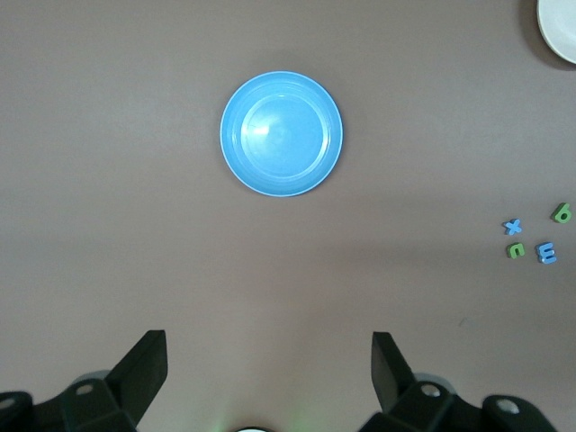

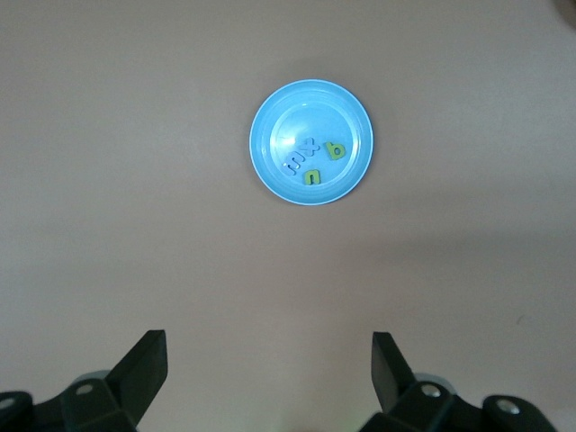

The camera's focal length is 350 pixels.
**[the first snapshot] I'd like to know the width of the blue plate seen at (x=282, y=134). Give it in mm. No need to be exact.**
around 201 mm

